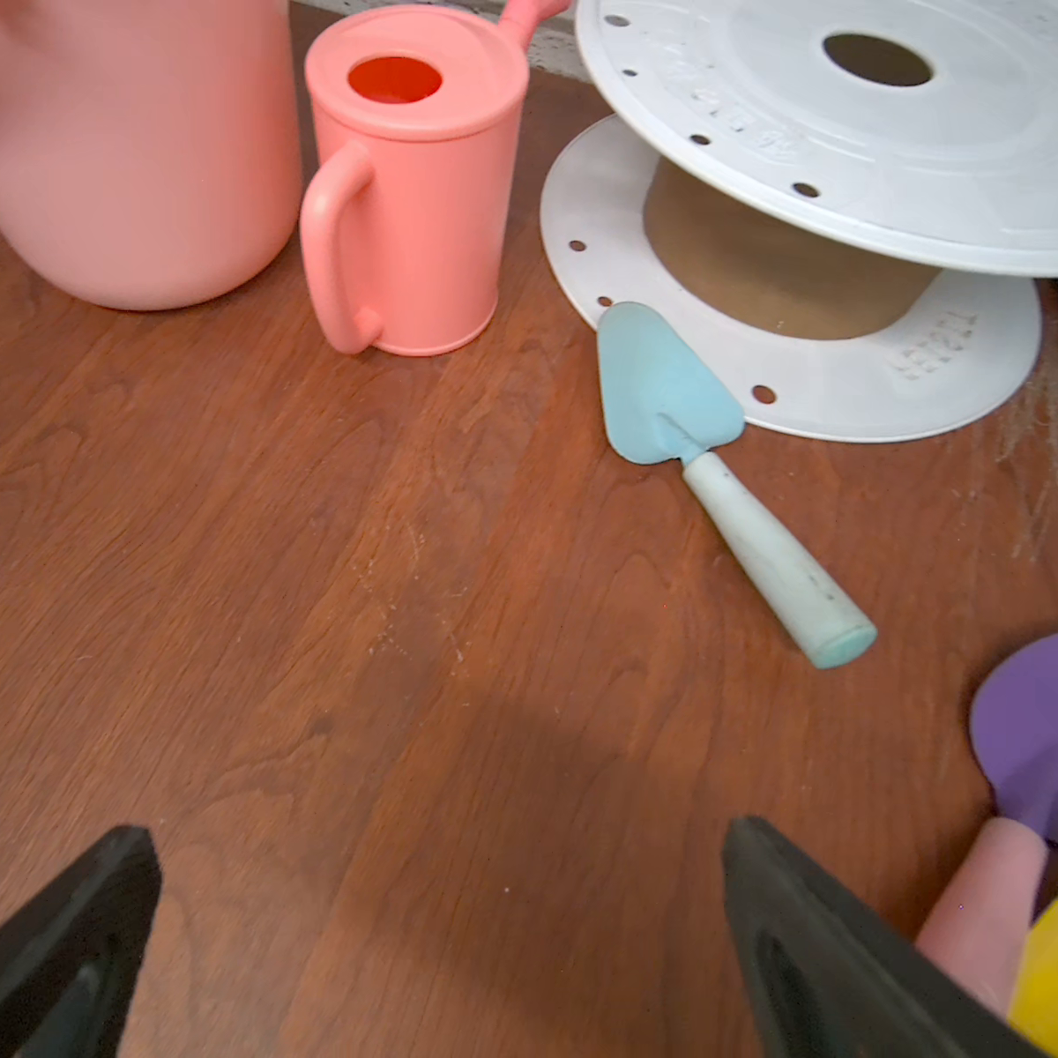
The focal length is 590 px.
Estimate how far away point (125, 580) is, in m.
0.265
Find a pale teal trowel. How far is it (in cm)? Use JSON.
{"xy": [673, 413], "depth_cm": 30.3}
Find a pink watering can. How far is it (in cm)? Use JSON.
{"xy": [413, 75], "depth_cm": 25.9}
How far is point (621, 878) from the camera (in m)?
0.214
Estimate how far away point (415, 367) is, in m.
0.326
